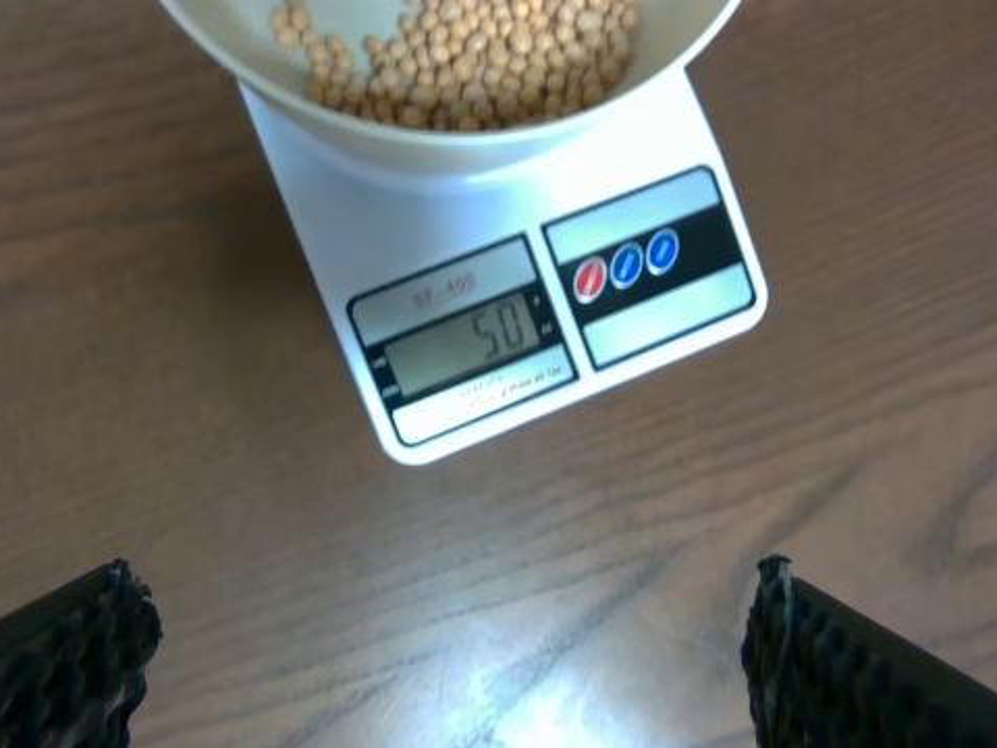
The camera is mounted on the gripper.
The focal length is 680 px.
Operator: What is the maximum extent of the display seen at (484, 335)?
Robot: 53 mm
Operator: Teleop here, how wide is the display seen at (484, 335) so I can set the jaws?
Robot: 20 mm
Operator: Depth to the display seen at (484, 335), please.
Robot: 238 mm
